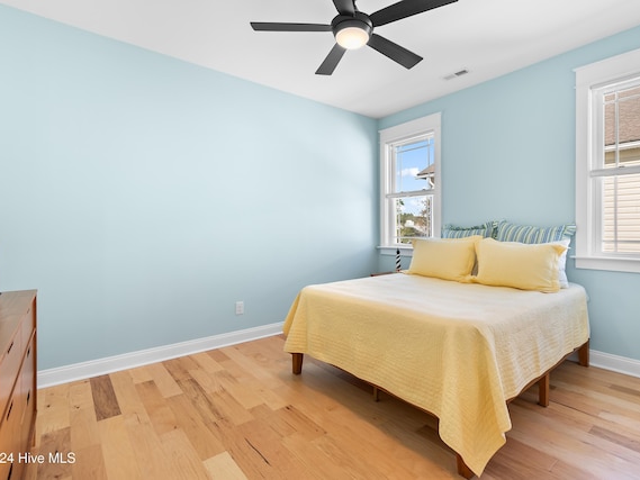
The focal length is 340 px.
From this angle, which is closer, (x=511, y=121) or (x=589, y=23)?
(x=589, y=23)

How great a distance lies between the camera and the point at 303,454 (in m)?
1.64

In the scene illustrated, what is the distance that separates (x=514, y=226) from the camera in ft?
9.74

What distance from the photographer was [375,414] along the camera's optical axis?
1.97 m

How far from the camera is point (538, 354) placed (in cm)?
183

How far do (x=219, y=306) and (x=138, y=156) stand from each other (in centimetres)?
147

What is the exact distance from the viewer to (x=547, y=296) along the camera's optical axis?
2162mm

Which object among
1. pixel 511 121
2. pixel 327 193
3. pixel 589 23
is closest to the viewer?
pixel 589 23

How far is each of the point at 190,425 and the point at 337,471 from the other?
0.90m

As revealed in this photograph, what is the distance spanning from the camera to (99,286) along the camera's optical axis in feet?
8.59

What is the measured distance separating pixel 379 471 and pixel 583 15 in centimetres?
311

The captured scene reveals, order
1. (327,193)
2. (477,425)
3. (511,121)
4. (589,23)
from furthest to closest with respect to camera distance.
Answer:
(327,193) → (511,121) → (589,23) → (477,425)

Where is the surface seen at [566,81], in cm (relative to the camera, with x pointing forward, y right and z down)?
(271, 205, -132)

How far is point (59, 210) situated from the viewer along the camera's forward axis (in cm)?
247

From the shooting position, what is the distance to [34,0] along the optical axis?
2.25m

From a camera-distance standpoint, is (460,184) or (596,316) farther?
(460,184)

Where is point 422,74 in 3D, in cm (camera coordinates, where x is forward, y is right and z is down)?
(316, 98, -157)

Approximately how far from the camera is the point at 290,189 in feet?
12.1

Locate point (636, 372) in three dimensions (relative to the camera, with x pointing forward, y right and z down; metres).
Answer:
(2.34, 2.29, 0.96)

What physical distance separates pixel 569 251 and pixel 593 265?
0.19m

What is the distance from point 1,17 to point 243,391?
2.94 m

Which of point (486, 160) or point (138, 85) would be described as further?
point (486, 160)

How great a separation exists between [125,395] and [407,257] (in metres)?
3.10
